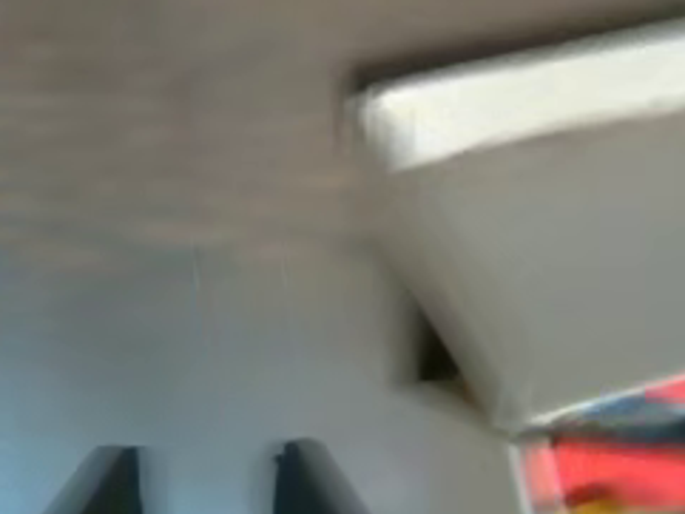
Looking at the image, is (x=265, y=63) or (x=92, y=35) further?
(x=265, y=63)

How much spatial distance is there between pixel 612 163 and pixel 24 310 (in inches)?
11.06

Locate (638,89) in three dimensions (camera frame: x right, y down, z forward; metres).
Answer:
(0.141, -0.083, 0.469)

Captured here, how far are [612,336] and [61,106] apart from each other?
236 millimetres

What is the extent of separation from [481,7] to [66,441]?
0.898 ft

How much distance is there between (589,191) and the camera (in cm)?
44.3

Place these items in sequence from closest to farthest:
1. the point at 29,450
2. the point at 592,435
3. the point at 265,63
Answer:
the point at 29,450 < the point at 265,63 < the point at 592,435

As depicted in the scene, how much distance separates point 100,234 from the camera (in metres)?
0.38

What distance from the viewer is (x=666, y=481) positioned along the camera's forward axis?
477 millimetres

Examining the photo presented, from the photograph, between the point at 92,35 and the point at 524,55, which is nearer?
the point at 92,35

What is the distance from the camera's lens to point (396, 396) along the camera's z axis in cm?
43.3

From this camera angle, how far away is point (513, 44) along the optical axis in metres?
0.45

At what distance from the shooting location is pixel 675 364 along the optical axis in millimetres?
364

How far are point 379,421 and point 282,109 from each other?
147 mm

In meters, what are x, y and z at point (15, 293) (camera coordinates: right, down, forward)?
(-0.135, 0.016, 0.369)

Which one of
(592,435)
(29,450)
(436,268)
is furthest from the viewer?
(592,435)

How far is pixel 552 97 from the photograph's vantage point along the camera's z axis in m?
0.44

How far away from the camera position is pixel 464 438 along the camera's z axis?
1.343ft

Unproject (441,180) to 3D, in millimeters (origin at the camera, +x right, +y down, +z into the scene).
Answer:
(44, -36, 440)

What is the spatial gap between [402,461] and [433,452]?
1.6 centimetres

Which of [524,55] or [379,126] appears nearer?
[379,126]

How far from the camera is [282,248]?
1.349 ft

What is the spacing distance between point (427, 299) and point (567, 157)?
99 mm
